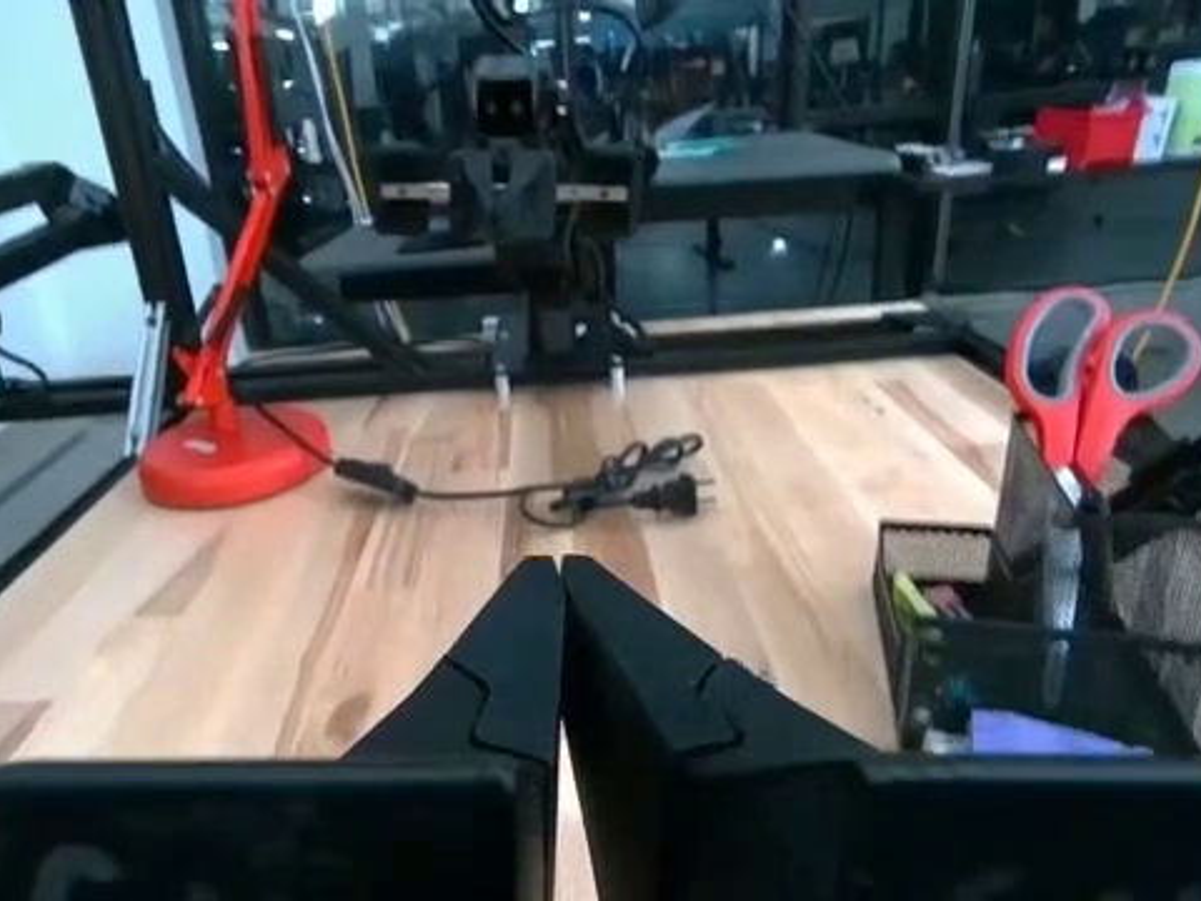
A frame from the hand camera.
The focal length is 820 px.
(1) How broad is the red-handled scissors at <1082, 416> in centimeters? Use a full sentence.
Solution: The width of the red-handled scissors at <1082, 416> is 7.2 centimeters.
